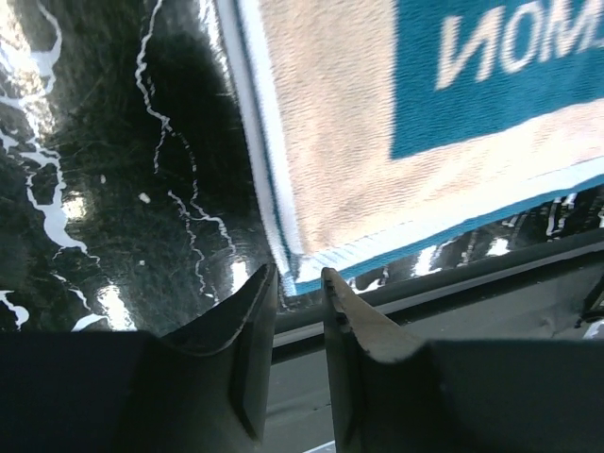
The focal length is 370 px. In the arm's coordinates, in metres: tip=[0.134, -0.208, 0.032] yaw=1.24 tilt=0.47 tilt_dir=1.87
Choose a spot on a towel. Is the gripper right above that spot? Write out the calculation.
Towel: at (408, 123)
Going straight down, the gripper lands at: (279, 245)
Offset right in the picture ≈ 0.055 m
Offset up in the picture ≈ 0.052 m
Picture right, in the arm's axes = (cos(yaw), sin(yaw)) = (cos(1.24), sin(1.24)) = (0.325, 0.946)
Picture up, in the arm's axes = (-sin(yaw), cos(yaw)) = (-0.946, 0.325)
Move = offset right · picture right + offset up · picture up = 0.055 · (0.325, 0.946) + 0.052 · (-0.946, 0.325) = (-0.031, 0.069) m
Goal = tip + move = (0.134, -0.208) + (-0.031, 0.069) = (0.103, -0.139) m
Length of the move = √((-0.031)² + 0.069²) = 0.076 m
Lined up (within 0.02 m)? 0.076 ≥ 0.02, so no
